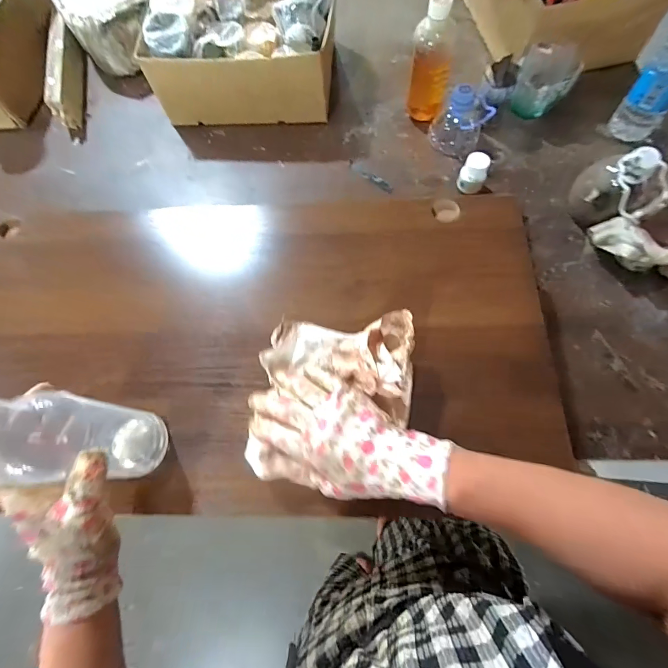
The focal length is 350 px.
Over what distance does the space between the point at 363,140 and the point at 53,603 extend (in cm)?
71.1

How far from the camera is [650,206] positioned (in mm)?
474

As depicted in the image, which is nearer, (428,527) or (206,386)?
(206,386)

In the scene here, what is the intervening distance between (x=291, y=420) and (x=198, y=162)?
546mm

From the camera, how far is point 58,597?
0.836ft

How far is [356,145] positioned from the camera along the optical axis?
62.8 cm

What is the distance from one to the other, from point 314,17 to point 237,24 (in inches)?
6.46

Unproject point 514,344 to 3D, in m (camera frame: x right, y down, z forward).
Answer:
(0.189, 0.011, 0.368)

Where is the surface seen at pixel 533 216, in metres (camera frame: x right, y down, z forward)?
(0.324, -0.191, 0.568)

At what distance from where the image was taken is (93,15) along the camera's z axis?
2.072ft

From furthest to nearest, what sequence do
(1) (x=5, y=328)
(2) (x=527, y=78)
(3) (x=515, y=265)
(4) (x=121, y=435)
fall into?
(2) (x=527, y=78), (1) (x=5, y=328), (3) (x=515, y=265), (4) (x=121, y=435)

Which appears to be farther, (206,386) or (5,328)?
(5,328)

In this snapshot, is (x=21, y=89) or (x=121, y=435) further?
(x=21, y=89)

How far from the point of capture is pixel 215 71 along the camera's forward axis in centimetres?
57.6

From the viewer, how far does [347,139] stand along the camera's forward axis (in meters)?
0.633

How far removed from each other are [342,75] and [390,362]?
2.099 ft

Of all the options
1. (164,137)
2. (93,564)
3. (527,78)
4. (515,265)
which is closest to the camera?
(93,564)

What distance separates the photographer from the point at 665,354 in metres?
0.480

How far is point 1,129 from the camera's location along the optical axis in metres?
0.663

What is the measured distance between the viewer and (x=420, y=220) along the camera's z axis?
443mm

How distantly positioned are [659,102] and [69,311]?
954mm

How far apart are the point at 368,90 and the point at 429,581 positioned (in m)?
0.788

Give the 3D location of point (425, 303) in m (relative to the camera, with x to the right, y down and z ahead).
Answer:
(0.106, -0.036, 0.408)
